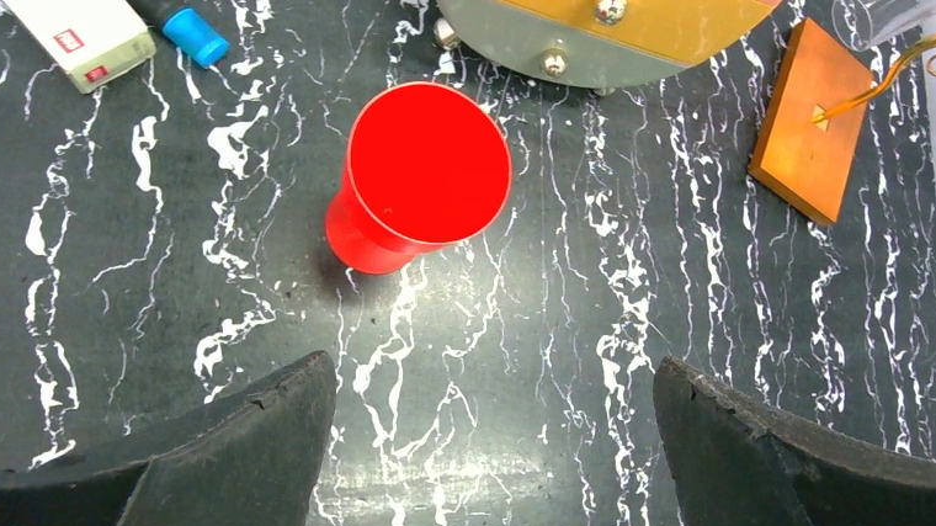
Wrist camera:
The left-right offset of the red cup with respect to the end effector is 47 mm left.
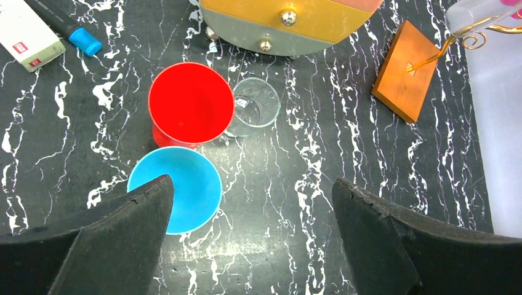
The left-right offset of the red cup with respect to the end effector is 73 mm left.
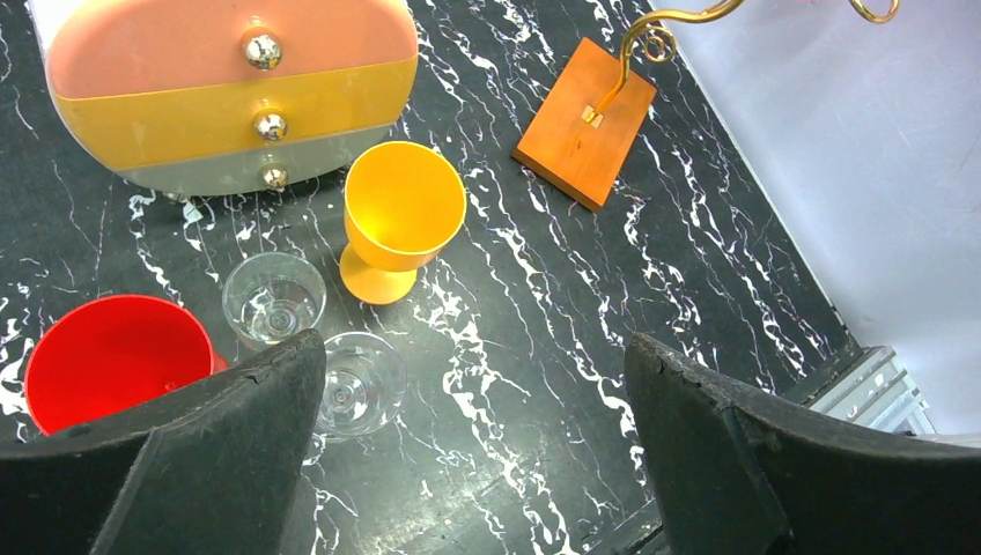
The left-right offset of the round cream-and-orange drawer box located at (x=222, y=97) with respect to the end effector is 164 mm left.
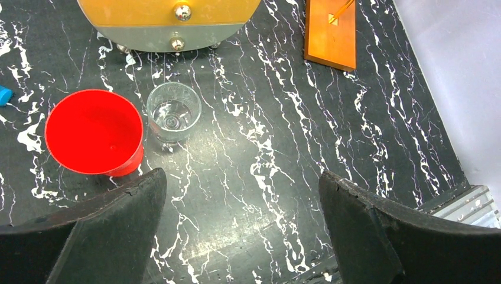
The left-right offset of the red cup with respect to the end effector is 174 mm left.
